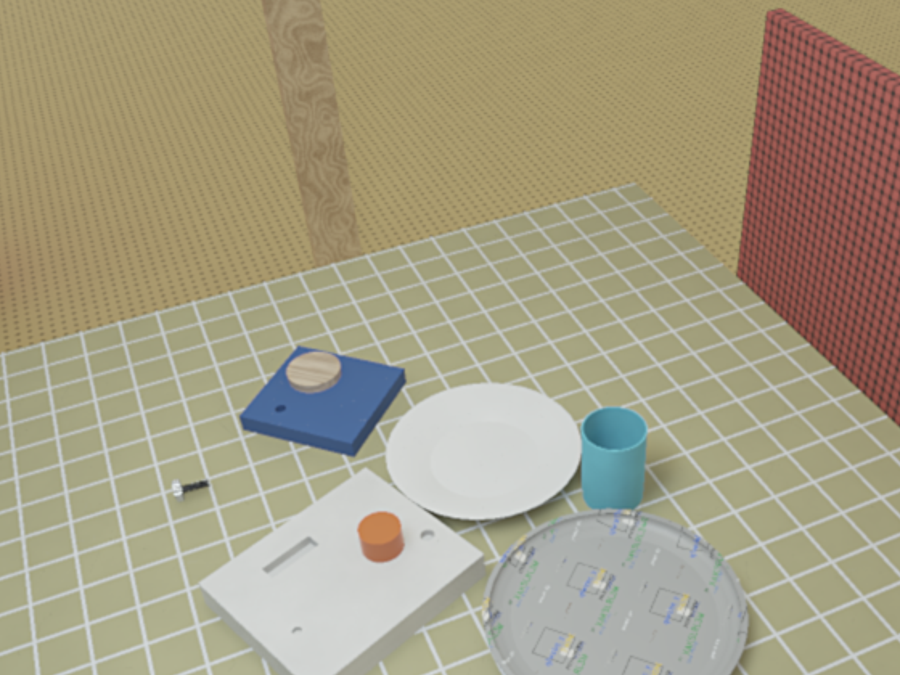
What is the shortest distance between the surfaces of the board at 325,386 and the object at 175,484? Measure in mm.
71 millimeters
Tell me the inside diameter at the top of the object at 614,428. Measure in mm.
49 millimeters
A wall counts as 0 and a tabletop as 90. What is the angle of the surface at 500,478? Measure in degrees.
90°
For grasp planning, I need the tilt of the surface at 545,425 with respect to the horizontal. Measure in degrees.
22°
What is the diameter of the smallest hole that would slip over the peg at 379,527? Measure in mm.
33 millimeters
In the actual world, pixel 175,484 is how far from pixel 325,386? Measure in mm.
160 millimeters
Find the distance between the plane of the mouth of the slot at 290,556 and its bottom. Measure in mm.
9 millimeters
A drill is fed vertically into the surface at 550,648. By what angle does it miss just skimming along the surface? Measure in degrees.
90°
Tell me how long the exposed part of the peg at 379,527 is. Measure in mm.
22 millimeters
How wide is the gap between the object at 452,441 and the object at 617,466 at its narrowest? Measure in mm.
7 millimeters
